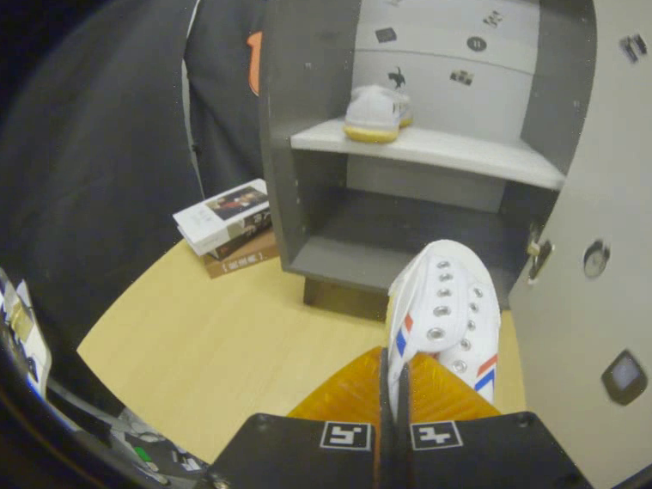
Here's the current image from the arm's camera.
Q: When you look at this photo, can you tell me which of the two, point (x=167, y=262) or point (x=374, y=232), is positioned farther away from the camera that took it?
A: point (x=167, y=262)
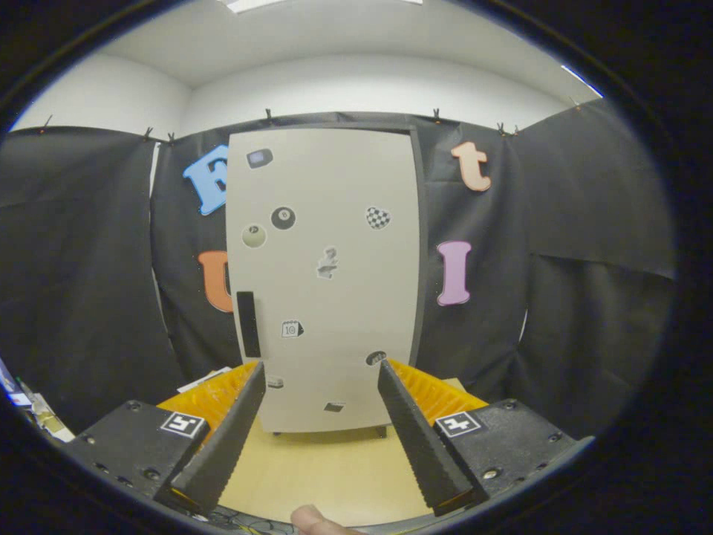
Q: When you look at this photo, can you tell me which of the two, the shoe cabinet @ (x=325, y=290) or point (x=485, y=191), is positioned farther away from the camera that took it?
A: point (x=485, y=191)
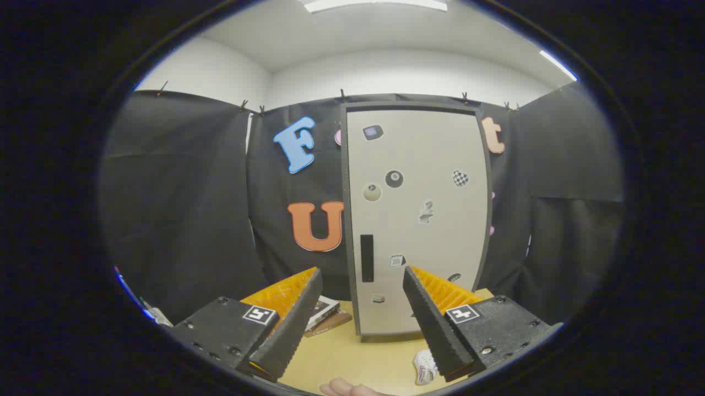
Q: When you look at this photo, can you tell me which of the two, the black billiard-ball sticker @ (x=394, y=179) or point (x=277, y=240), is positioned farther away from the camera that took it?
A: point (x=277, y=240)
